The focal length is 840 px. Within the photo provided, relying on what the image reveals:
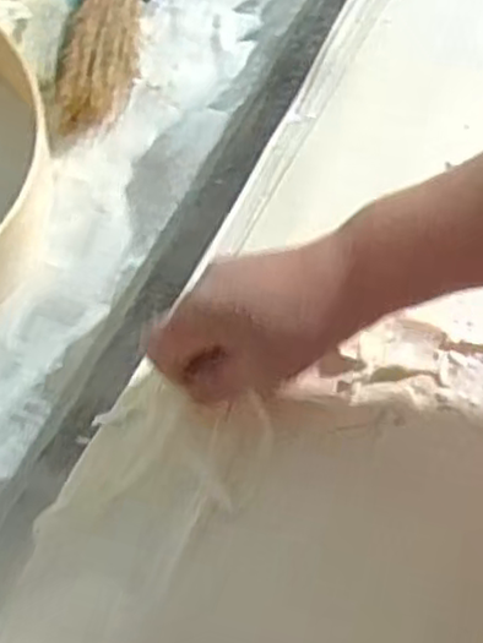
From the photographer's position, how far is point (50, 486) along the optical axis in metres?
0.532

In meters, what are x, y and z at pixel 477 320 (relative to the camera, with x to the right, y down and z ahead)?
(0.130, -0.001, 0.455)

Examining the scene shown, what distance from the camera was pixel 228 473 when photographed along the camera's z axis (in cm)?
42.5

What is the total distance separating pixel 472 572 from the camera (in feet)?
1.310

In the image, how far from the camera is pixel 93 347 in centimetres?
59.8

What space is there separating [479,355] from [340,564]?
0.134 m

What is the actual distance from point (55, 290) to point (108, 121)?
0.526 feet

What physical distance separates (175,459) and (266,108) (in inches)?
13.57

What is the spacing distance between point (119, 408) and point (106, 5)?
385 mm

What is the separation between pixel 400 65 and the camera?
569 mm

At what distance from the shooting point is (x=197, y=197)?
63.3 cm

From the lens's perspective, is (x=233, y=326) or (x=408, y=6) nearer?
(x=233, y=326)

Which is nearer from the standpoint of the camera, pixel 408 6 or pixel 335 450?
pixel 335 450

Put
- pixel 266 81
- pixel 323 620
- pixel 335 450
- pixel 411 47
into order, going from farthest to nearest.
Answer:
pixel 266 81
pixel 411 47
pixel 335 450
pixel 323 620

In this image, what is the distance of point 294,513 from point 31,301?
0.306 metres

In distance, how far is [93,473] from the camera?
1.474ft

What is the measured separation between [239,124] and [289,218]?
175 millimetres

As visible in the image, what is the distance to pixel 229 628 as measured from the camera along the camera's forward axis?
39.3cm

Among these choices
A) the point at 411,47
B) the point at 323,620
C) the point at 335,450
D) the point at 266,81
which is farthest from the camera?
the point at 266,81

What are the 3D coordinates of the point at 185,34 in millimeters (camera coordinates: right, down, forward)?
(-47, -250, 747)

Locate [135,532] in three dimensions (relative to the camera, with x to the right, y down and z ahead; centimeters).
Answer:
(-5.3, 10.6, 42.7)

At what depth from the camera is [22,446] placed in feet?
1.878

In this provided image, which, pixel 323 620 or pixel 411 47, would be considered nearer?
pixel 323 620
